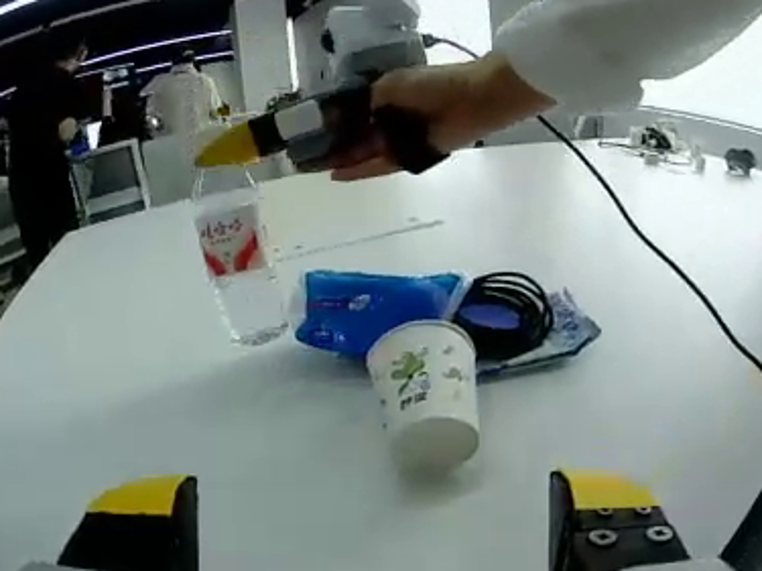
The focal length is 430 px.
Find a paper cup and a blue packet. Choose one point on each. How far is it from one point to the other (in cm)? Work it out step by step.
Paper cup: pixel (423, 360), depth ≈ 25.5 cm
Blue packet: pixel (346, 309), depth ≈ 35.1 cm
Difference across the image ≈ 5.9 cm
Depth difference = 35.1 − 25.5 = 9.6 cm
Distance = √(difference across the image² + depth difference²) = √(5.9² + 9.6²) = 11.3 cm
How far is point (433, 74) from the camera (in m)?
0.27
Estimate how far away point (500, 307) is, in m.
0.40
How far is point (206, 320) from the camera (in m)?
0.45
